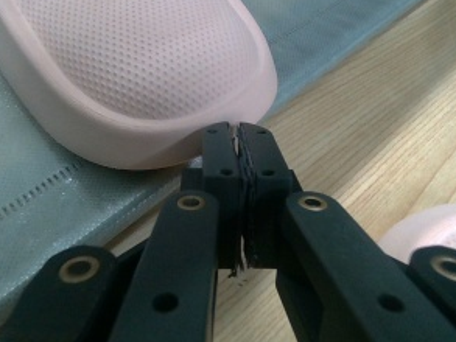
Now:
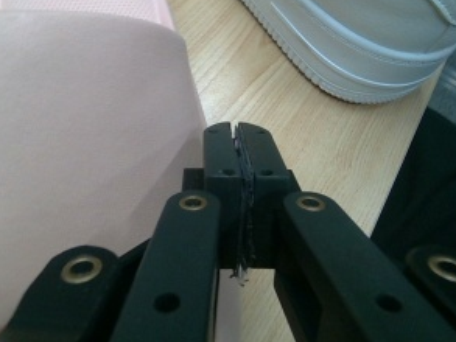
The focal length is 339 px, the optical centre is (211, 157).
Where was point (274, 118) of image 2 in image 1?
out of view
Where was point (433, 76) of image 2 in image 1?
out of view
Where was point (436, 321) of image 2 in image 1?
on the gripper
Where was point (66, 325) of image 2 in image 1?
on the gripper
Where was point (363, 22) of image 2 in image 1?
out of view
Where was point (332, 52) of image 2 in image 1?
out of view
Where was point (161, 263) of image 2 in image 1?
on the gripper
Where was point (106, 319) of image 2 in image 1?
on the gripper
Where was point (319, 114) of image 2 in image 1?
out of view
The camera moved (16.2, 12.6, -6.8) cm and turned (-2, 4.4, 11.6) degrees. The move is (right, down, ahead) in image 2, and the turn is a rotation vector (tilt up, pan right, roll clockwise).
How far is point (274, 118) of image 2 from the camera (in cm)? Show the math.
Match in image 1: out of view, so can't triangulate
Depth by eye ≈ 17.9 cm
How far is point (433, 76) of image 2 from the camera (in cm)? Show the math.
Match in image 1: out of view, so can't triangulate
Depth by eye ≈ 21.0 cm
